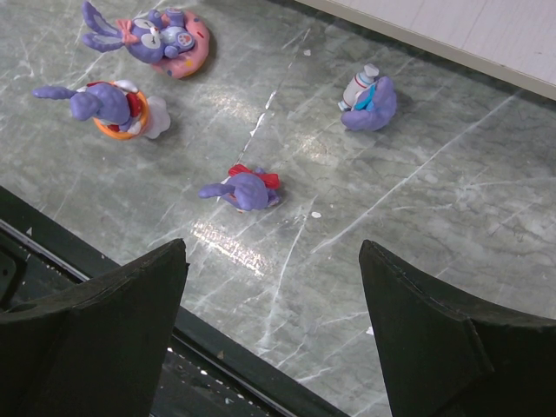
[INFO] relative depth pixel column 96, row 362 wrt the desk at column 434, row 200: -19.7 cm.
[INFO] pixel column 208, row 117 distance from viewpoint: 31.5 cm.
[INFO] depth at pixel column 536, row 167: 26.4 cm.
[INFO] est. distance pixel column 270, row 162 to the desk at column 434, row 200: 14.1 cm.
